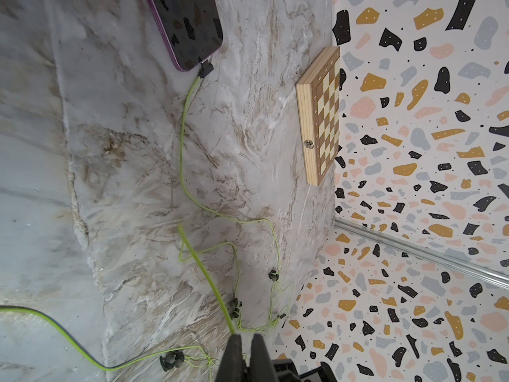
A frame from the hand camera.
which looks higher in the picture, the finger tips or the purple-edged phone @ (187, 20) The purple-edged phone @ (187, 20) is higher in the picture.
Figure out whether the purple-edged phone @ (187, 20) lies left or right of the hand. Confirmed: left.
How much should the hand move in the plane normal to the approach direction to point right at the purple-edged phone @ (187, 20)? Shift 57 mm to the left and 142 mm up.
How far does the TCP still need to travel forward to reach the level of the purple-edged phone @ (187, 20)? Approx. 208 mm.
